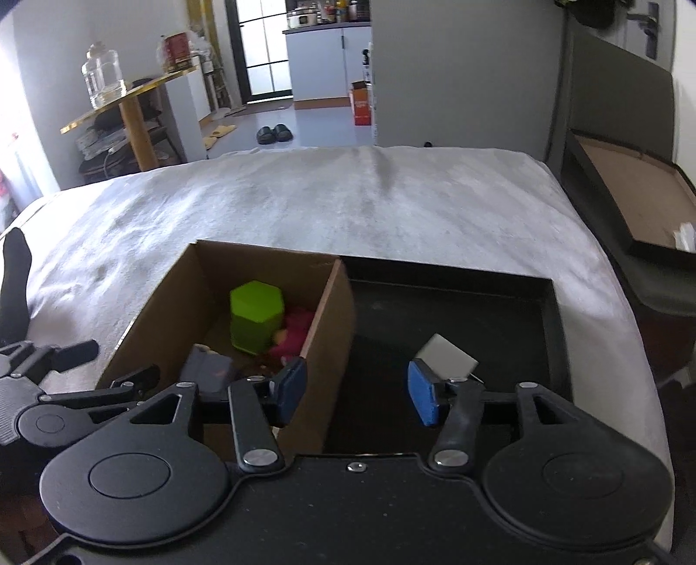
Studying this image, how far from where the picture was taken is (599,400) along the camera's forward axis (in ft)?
0.756

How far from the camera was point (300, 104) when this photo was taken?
2450mm

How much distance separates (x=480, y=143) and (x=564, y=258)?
1.319 metres

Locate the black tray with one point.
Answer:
[550,330]

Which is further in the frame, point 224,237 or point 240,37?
point 240,37

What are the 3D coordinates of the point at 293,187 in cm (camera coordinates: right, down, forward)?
(-11.2, -17.8, 55.9)

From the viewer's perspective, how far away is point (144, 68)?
1168mm

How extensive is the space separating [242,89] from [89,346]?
340.8 cm

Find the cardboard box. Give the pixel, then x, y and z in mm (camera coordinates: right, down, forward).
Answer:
(330,330), at (-18, 32, 227)

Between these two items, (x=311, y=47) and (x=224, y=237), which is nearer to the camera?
(x=224, y=237)

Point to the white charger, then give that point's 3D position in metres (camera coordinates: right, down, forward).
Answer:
(446, 354), at (0.079, 0.060, 0.270)

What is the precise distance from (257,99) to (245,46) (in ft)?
2.031

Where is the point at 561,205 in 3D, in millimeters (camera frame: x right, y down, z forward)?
(342, -133, 449)

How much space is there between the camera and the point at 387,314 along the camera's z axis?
32.8cm

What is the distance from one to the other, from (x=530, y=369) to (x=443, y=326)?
0.098 meters

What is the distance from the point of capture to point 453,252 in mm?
398

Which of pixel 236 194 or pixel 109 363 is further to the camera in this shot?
pixel 236 194

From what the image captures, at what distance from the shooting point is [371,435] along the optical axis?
0.243 meters

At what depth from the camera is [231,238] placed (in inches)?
18.10

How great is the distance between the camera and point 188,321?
280mm
